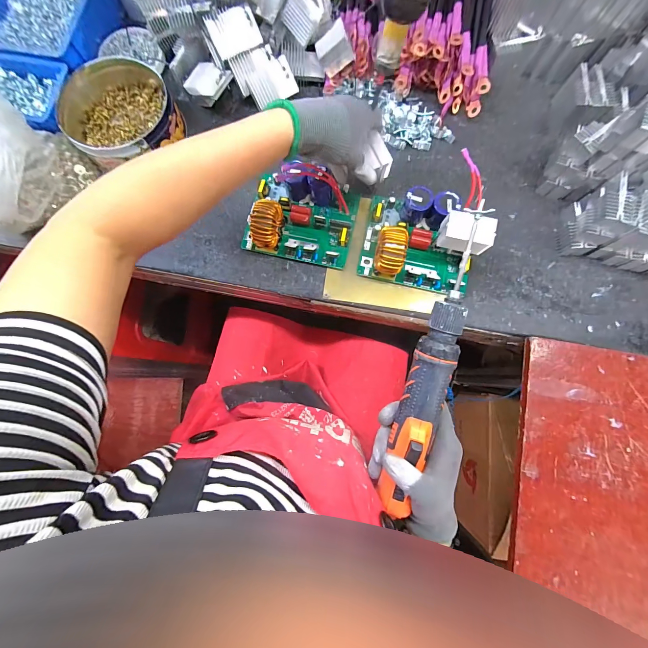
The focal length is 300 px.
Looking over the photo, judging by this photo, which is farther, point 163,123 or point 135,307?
point 135,307

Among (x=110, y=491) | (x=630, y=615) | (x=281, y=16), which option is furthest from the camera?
(x=281, y=16)

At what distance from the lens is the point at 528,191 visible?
1.436 feet

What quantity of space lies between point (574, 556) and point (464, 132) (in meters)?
0.577

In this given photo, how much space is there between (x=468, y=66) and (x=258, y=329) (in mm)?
505

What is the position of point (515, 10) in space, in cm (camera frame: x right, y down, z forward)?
(25.6, -41.9, 40.0)

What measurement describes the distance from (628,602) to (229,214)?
0.687 meters

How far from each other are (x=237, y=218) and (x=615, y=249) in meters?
0.513

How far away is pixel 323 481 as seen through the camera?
266 millimetres

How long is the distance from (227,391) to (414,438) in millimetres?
324

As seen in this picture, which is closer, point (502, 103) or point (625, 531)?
point (625, 531)

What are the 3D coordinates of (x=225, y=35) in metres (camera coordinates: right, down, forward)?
(-0.136, -0.398, 0.413)

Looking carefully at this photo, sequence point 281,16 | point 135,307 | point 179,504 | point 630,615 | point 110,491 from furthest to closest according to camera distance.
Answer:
point 135,307 > point 281,16 > point 630,615 > point 179,504 > point 110,491

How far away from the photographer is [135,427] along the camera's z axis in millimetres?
795

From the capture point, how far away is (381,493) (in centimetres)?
30.9

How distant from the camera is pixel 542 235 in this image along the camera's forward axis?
1.395ft

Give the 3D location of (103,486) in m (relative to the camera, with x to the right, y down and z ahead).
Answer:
(-0.128, 0.095, 0.174)

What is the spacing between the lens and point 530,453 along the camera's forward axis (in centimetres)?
36.6

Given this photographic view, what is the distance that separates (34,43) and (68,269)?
0.481 meters

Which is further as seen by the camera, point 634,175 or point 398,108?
point 398,108

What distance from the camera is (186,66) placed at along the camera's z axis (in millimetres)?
450

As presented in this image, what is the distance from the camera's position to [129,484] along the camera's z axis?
19.0 cm

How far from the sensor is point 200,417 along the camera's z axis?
0.509 meters
